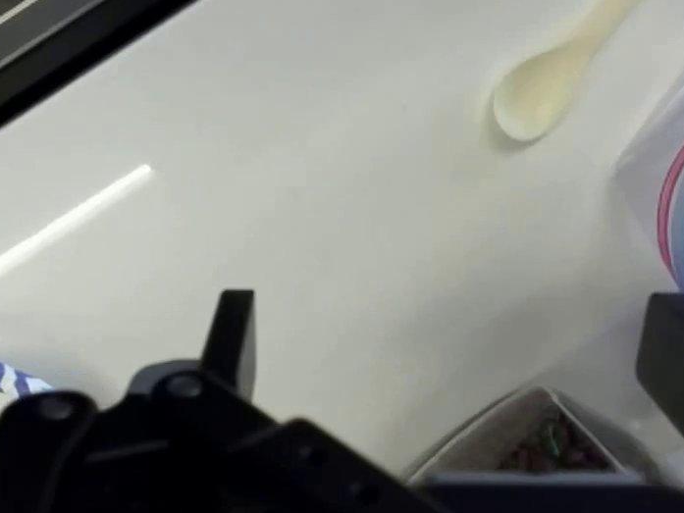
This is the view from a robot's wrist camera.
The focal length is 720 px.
What's the camera's distance to the pale spoon at (584,44)?
Answer: 344 millimeters
I need to know if the spot at pixel (561,308) is closer than 220 millimeters to the camera.
Answer: no
What depth does the camera see the spot at pixel (134,102) at?
Answer: 317 millimeters
Identify whichever of the spot at pixel (300,439) and the spot at pixel (480,123) lies farther from the camera.
Answer: the spot at pixel (480,123)
What's the distance from my viewpoint to the spot at pixel (596,208)?
Answer: 384 millimeters
From this vantage point, how far off is the spot at pixel (464,346)?
Answer: 394 millimeters
